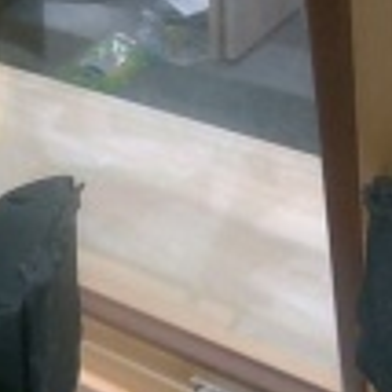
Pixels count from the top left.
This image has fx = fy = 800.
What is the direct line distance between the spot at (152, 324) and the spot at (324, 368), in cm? approx. 5 cm
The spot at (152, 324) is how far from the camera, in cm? approx. 22 cm
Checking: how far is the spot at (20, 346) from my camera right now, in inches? approx. 3 in
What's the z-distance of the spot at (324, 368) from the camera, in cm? approx. 19 cm
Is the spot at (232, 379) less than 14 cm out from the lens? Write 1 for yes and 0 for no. 0
